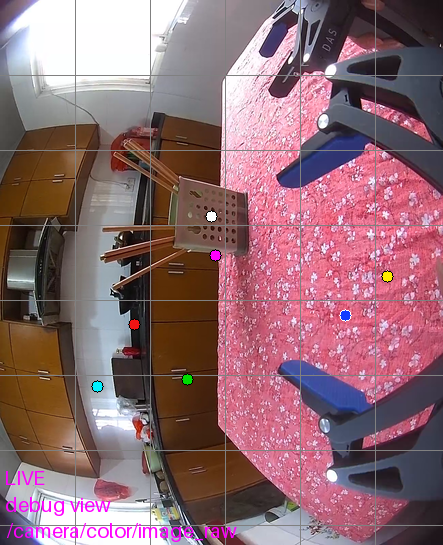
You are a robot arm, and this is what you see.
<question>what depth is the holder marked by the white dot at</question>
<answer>37.7 cm</answer>
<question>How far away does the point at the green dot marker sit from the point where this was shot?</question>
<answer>138.0 cm</answer>
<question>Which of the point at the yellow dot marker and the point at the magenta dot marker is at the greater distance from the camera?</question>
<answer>The point at the magenta dot marker</answer>
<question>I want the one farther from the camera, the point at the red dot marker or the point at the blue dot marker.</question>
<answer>The point at the red dot marker</answer>
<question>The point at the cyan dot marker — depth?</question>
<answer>156.2 cm</answer>
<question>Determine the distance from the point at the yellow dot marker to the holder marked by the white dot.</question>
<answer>30.4 cm</answer>
